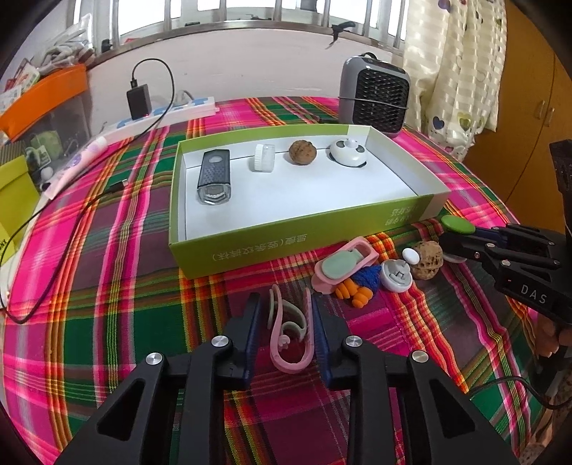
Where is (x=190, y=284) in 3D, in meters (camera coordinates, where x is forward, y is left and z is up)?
(0.132, 0.062, -0.027)

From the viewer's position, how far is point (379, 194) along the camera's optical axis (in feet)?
0.676

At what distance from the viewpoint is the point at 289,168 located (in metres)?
0.223

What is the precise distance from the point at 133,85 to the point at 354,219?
46.1 cm

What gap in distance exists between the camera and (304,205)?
18.6cm

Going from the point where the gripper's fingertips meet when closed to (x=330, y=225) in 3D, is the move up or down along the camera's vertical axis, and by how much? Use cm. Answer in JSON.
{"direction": "up", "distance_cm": 4.6}

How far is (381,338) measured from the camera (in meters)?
0.116

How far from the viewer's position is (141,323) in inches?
4.39

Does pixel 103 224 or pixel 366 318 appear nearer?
pixel 366 318

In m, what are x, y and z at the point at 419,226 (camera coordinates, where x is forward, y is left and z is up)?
(0.177, -0.123, 0.016)

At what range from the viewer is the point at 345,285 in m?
0.125

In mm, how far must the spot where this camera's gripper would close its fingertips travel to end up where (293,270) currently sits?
23

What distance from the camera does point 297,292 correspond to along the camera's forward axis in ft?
0.444

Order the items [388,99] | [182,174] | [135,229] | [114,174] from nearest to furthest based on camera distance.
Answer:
[135,229] < [182,174] < [114,174] < [388,99]

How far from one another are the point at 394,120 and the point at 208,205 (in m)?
0.306

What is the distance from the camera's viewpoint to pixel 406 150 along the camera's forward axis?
30.1 centimetres

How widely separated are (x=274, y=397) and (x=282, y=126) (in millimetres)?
243

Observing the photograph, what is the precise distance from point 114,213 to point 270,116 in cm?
30.0

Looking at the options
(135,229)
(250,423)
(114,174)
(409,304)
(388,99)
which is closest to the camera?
(250,423)

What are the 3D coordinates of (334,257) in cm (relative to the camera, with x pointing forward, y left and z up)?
(12.6, -2.8, -0.8)

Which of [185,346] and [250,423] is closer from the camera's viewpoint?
[250,423]

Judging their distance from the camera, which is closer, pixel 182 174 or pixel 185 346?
pixel 185 346

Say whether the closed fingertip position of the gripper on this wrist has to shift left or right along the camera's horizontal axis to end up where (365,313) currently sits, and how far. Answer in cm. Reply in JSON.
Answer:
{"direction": "right", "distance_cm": 5.0}

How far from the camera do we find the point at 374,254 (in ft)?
0.439

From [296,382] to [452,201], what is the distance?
269 millimetres

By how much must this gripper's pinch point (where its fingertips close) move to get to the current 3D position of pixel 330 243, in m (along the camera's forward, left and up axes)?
(0.025, -0.032, 0.035)

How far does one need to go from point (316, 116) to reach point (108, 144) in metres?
0.408
